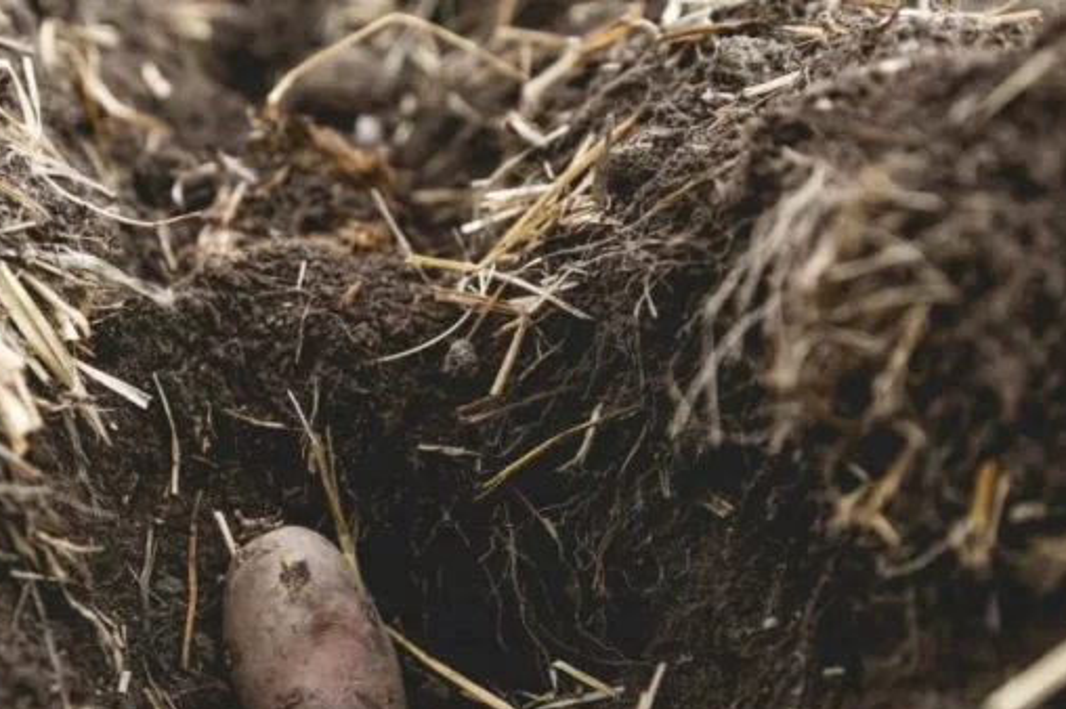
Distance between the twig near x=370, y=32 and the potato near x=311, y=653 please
0.268 meters
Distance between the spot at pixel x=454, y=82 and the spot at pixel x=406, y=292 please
0.149 meters
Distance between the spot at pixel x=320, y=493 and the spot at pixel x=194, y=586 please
0.053 meters
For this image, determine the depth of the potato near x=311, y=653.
0.556 meters
